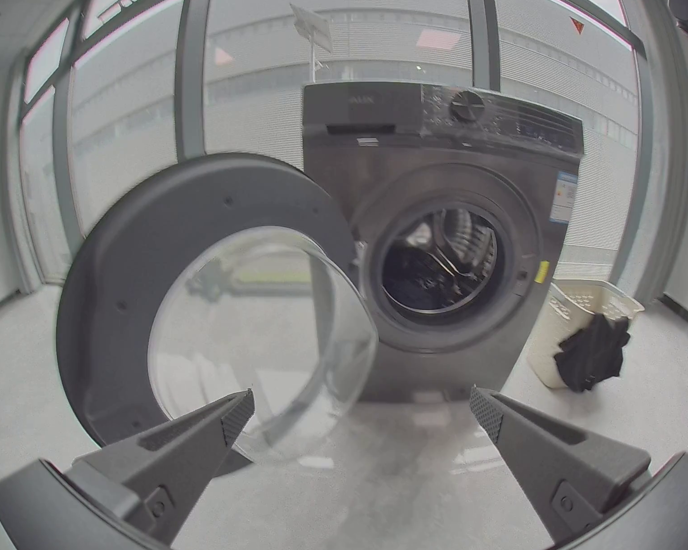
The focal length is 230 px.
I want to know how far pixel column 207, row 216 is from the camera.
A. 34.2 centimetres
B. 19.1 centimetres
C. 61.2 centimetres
B. 19.1 centimetres
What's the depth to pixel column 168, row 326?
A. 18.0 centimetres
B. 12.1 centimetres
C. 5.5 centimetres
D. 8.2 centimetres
A. 18.0 centimetres
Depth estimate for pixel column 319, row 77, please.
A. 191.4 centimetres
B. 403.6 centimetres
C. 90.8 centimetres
C. 90.8 centimetres
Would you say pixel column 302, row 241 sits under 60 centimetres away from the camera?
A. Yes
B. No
A. Yes
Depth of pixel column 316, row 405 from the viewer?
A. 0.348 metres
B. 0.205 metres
A. 0.348 metres
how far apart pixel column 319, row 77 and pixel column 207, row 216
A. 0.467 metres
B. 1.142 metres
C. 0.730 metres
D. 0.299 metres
B. 1.142 metres
